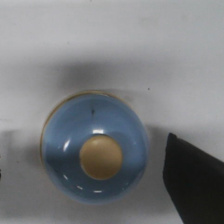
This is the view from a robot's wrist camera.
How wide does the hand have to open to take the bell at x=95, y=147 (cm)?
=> 5.6 cm
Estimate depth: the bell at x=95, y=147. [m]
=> 0.106 m
